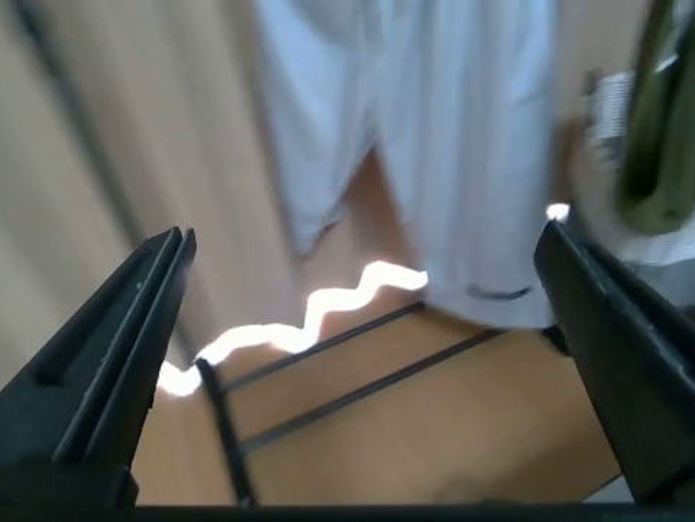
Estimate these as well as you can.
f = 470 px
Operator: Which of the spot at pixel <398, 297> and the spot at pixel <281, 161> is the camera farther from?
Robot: the spot at pixel <398, 297>
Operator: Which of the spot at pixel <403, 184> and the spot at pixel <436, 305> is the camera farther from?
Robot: the spot at pixel <436, 305>
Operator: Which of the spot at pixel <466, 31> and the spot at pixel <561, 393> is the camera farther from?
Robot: the spot at pixel <561, 393>
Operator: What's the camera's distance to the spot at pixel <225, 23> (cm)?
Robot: approx. 70.7cm
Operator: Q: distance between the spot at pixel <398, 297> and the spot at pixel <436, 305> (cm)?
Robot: approx. 29.8cm
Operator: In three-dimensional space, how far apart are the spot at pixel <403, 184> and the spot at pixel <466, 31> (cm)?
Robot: approx. 26.6cm
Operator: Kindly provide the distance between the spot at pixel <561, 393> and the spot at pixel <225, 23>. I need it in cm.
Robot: approx. 92.9cm
